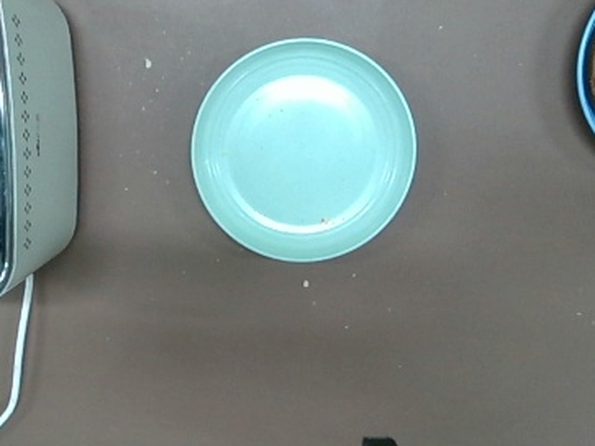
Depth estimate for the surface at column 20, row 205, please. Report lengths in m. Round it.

0.42 m

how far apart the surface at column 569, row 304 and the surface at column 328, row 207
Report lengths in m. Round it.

0.25 m

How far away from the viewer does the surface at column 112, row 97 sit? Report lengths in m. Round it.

0.57 m

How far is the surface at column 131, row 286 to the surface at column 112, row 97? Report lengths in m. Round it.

0.18 m

